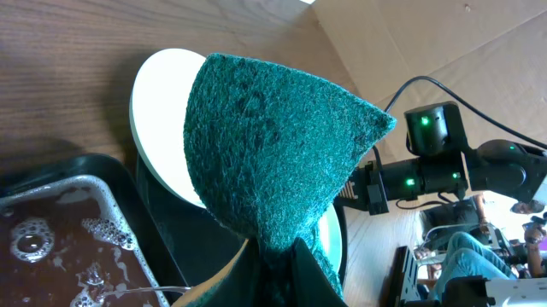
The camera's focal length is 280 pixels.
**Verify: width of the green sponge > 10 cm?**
no

